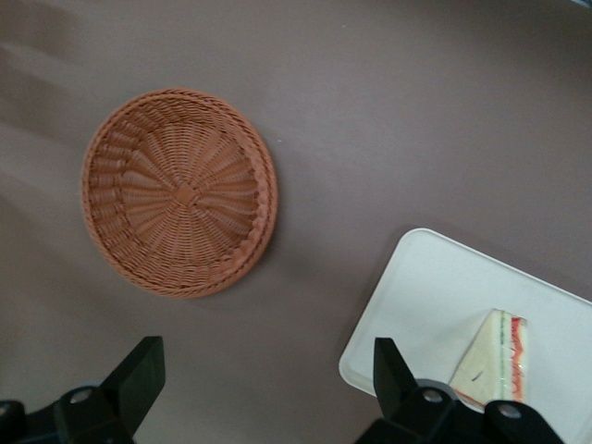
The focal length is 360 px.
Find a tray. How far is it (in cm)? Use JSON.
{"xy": [435, 297], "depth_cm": 52.9}
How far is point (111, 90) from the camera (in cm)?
55.6
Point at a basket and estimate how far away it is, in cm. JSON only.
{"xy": [179, 190], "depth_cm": 54.6}
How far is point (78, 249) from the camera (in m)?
0.59
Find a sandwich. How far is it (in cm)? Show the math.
Pixel: (495, 364)
Opposite edges: (462, 357), (524, 362)
Span in pixels = sqrt((524 - 462)**2 + (362 - 357)**2) = 62 px
Actual span ~ 8.3 cm
Depth = focal length * actual span / span in pixels = 360 * 8.3 / 62 = 48.2 cm
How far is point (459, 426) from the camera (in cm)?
9.8
